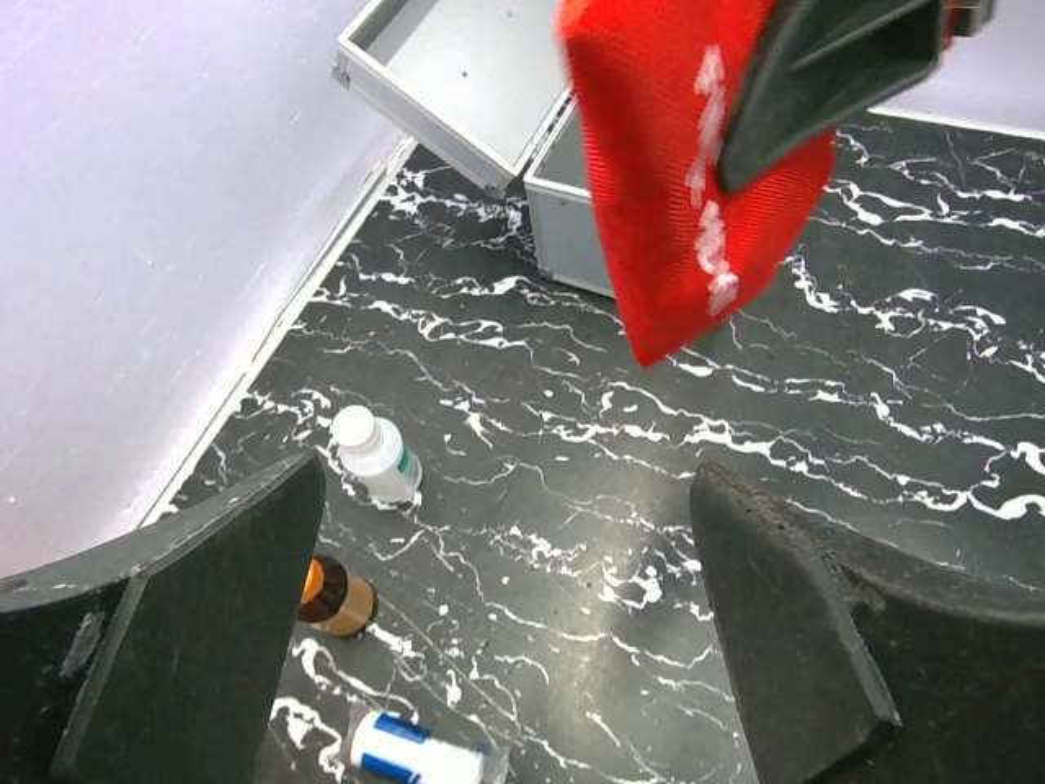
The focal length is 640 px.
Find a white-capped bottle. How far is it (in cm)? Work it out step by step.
Location: (376, 456)
Endpoints: (355, 476), (400, 433)
Size in pixels = √((400 − 355)² + (476 − 433)²) = 62 px
True size ≈ 4.3 cm
Depth = focal length × true size ÷ size in pixels = 640 × 4.3 ÷ 62 = 44.4 cm
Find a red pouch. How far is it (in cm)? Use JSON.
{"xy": [691, 249], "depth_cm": 18.0}
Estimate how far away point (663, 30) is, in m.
0.117
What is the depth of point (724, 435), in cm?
49.1
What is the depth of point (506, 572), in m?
0.464
